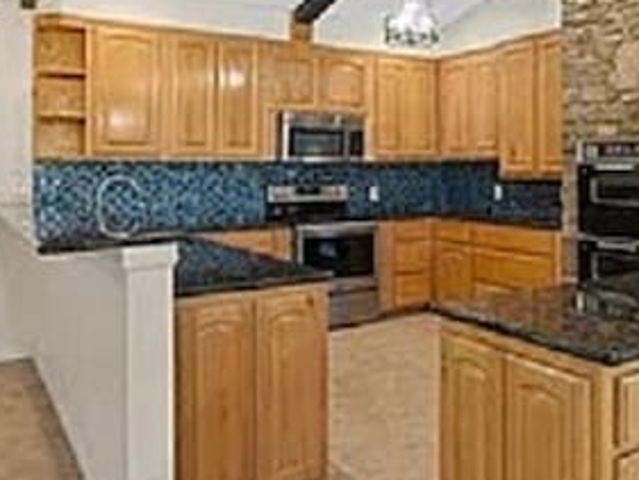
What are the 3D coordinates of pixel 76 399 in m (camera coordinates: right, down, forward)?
(-1.06, 0.70, 3.77)

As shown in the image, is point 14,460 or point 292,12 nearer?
point 14,460

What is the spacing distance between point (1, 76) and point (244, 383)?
3.80 m

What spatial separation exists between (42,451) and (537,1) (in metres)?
4.81

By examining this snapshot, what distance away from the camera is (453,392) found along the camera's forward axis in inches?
89.0

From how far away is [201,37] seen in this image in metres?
6.26

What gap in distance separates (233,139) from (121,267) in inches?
150

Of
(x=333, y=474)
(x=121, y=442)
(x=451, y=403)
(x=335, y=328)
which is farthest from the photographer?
(x=335, y=328)

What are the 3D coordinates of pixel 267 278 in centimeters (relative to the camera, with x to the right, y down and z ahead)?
(-19, 14, 310)

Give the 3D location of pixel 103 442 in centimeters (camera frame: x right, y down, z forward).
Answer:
(-78, 74, 311)

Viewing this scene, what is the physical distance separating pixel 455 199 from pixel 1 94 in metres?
4.13

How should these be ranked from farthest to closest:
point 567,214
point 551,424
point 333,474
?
point 567,214
point 333,474
point 551,424

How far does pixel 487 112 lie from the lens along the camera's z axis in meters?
6.64

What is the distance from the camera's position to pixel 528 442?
6.40 ft

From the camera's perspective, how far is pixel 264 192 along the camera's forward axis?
6.98 m

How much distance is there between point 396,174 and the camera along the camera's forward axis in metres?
7.63

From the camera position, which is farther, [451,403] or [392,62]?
[392,62]

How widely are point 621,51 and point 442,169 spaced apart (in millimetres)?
3096

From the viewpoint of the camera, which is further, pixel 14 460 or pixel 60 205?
pixel 60 205

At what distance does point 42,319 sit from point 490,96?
12.8 ft

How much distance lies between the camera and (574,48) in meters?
5.35

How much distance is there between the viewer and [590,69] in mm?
5210

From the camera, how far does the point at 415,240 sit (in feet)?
23.1
